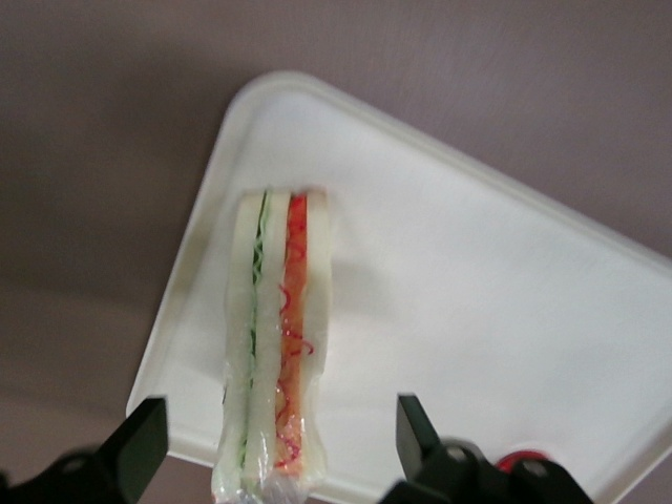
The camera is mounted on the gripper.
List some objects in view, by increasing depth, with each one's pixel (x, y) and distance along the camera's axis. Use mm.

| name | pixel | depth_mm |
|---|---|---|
| wrapped sandwich | [277, 297] | 190 |
| white tray | [516, 319] | 262 |
| red round object | [507, 462] | 303 |

